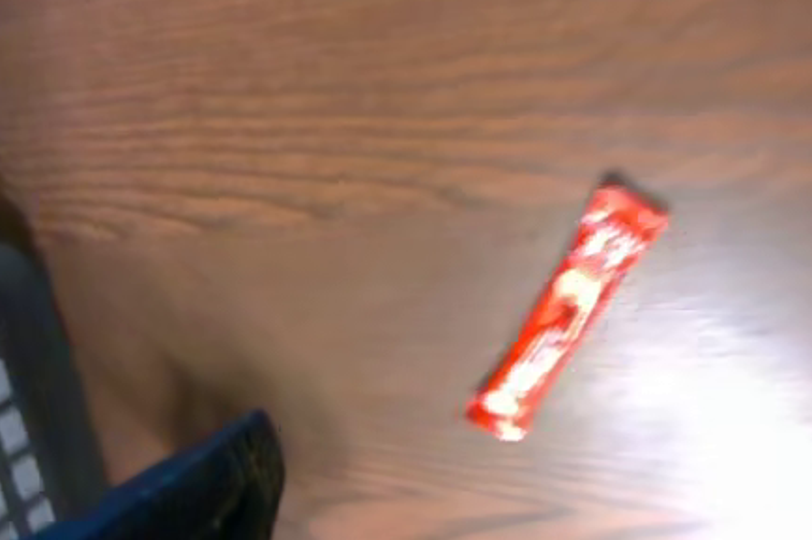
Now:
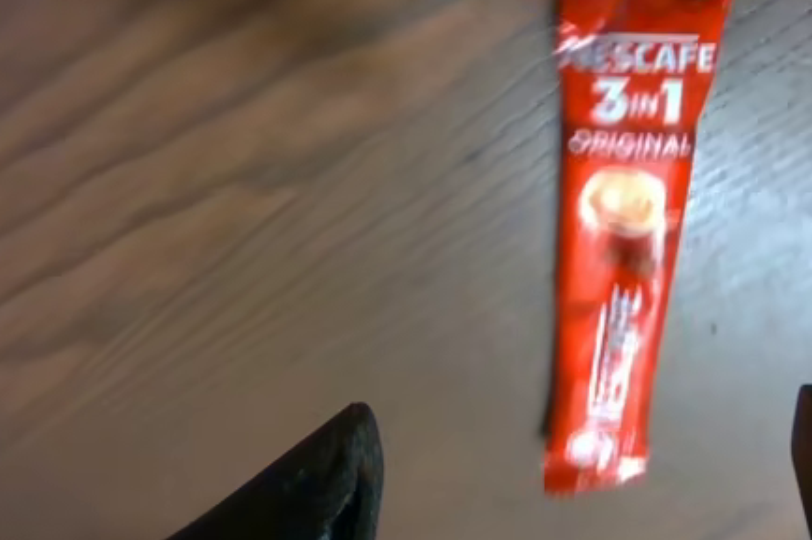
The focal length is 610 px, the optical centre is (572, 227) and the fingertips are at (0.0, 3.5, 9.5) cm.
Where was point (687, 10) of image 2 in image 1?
[638, 229]
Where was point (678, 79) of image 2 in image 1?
[622, 253]
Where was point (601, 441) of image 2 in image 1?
[508, 401]
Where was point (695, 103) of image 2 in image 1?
[625, 266]
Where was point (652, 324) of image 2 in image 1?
[562, 352]
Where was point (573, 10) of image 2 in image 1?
[597, 205]
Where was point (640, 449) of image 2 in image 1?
[524, 421]
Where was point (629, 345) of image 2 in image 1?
[549, 356]
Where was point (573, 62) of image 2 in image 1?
[585, 223]
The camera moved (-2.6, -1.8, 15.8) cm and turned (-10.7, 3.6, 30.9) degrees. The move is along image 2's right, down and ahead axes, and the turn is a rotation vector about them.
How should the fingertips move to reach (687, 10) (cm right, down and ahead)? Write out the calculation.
In image 1: (638, 229)
Lens distortion: small
Without the rotation = (638, 229) rotated by (10.7, -3.6, -30.9) degrees = (563, 95)
Shift in x = 563 - 687 = -124 px
Pixels from centre = 563 - 572 = -9 px
Depth = (focal length * move right - pixels from centre * move ahead) / shift = (610 * (-2.6) - (-9) * 15.8) / (-124) = (-1586 - (-142.2)) / (-124) = -1443.8 / (-124) = 11.6 cm
Right of the camera = (x - centre x) * depth / focal length = (687 - 572) * 11.6 / 610 = 2.2 cm
Down from the camera = (y - centre y) * depth / focal length = (10 - 227) * 11.6 / 610 = -4.1 cm
Offset = (right, down, depth) - fingertips = (2.2, -4.1, 11.6) - (0.0, 3.5, 9.5) = (2.2, -7.6, 2.1) cm
Would the fingertips close on that exact spot? no
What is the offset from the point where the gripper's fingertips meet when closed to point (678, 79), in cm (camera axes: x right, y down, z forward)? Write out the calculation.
In image 1: (622, 253)
Lens distortion: small
Without the rotation = (622, 253) rotated by (10.7, -3.6, -30.9) degrees = (562, 124)
Shift in x = 562 - 678 = -116 px
Pixels from centre = 562 - 572 = -10 px
Depth = (focal length * move right - pixels from centre * move ahead) / shift = (610 * (-2.6) - (-10) * 15.8) / (-116) = (-1586 - (-158)) / (-116) = -1428 / (-116) = 12.3 cm
Right of the camera = (x - centre x) * depth / focal length = (678 - 572) * 12.3 / 610 = 2.1 cm
Down from the camera = (y - centre y) * depth / focal length = (79 - 227) * 12.3 / 610 = -3.0 cm
Offset = (right, down, depth) - fingertips = (2.1, -3.0, 12.3) - (0.0, 3.5, 9.5) = (2.1, -6.5, 2.8) cm
Would the fingertips close on that exact spot? no
